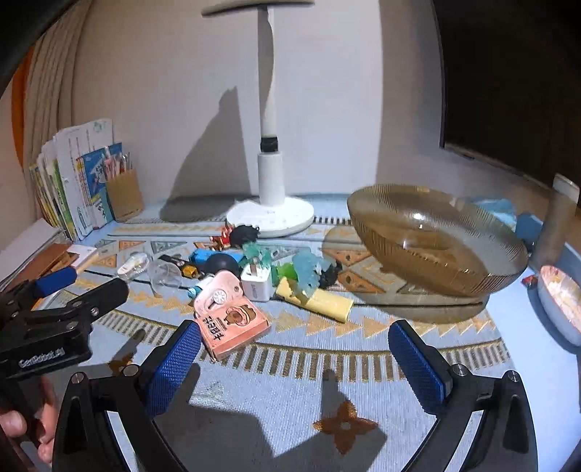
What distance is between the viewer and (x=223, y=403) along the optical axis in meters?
0.136

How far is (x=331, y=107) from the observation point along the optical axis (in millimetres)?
361

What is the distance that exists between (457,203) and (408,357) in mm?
361

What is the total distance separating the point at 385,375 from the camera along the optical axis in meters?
0.151

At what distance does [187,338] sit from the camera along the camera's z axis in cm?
9.2

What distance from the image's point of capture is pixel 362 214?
317 millimetres

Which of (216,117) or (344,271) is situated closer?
(344,271)

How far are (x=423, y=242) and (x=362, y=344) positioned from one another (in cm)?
22.9

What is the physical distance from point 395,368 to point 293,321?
0.104 meters

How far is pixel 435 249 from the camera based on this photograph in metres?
0.304

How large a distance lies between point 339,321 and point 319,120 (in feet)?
1.227

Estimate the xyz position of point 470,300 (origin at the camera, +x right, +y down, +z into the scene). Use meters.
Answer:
(0.219, 0.053, 0.209)

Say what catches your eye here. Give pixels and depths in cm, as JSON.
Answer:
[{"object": "amber bowl", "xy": [436, 243], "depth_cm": 31.6}, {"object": "yellow bar", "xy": [320, 300], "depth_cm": 21.2}, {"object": "pink box", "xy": [232, 323], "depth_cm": 18.0}]

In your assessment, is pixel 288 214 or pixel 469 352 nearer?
pixel 469 352

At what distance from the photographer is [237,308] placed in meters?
0.195

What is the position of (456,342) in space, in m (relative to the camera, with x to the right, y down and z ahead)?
(0.161, 0.084, 0.165)

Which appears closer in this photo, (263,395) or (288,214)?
(263,395)

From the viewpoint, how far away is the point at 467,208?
300 mm
